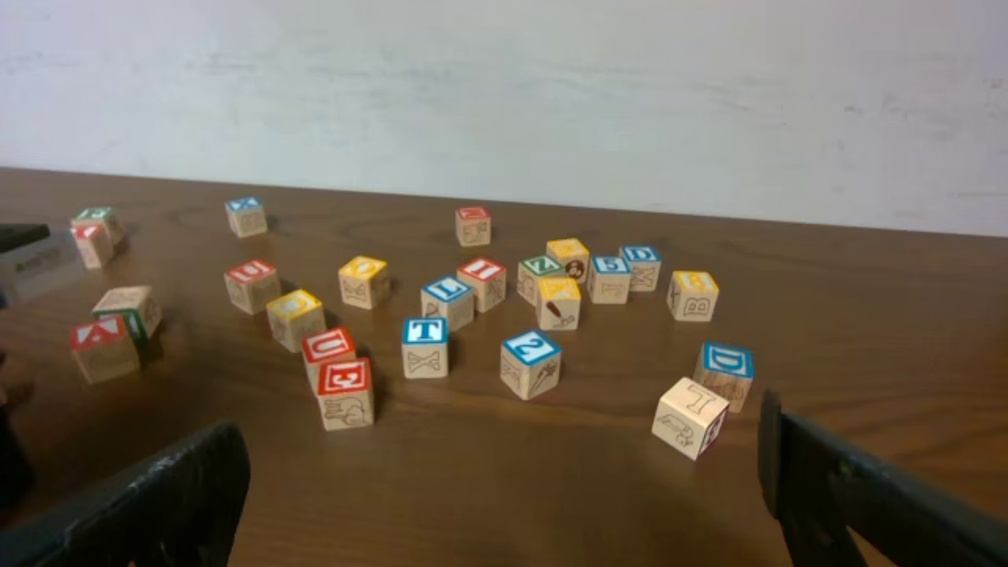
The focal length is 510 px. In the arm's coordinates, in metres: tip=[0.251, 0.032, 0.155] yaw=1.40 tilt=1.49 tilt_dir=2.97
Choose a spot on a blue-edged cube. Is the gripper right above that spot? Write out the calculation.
Blue-edged cube: pixel (426, 331)
Going straight down, the gripper lands: below the picture
Gap right in the picture ≈ -0.051 m
Gap up in the picture ≈ 0.221 m
Picture right, in the arm's axes = (cos(yaw), sin(yaw)) = (cos(1.40), sin(1.40)) = (0.170, 0.985)
Picture up, in the arm's axes = (-sin(yaw), cos(yaw)) = (-0.985, 0.170)
Move = gap right × picture right + gap up × picture up = -0.051 × (0.170, 0.985) + 0.221 × (-0.985, 0.170) = (-0.226, -0.013) m
New position = tip + move = (0.251, 0.032) + (-0.226, -0.013) = (0.025, 0.019) m
Distance to move = √((-0.226)² + (-0.013)²) = 0.226 m
Lined up (within 0.02 m)? 0.226 ≥ 0.02, so no
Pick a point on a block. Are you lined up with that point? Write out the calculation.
Block: pixel (690, 407)
Going straight down, the gripper lands: below the picture
Gap right in the picture ≈ 0.111 m
Gap up in the picture ≈ 0.159 m
Picture right, in the arm's axes = (cos(yaw), sin(yaw)) = (cos(1.40), sin(1.40)) = (0.170, 0.985)
Picture up, in the arm's axes = (-sin(yaw), cos(yaw)) = (-0.985, 0.170)
Move = gap right × picture right + gap up × picture up = 0.111 × (0.170, 0.985) + 0.159 × (-0.985, 0.170) = (-0.138, 0.136) m
New position = tip + move = (0.251, 0.032) + (-0.138, 0.136) = (0.113, 0.168) m
Distance to move = √((-0.138)² + 0.136²) = 0.194 m
Lined up (within 0.02 m)? 0.194 ≥ 0.02, so no
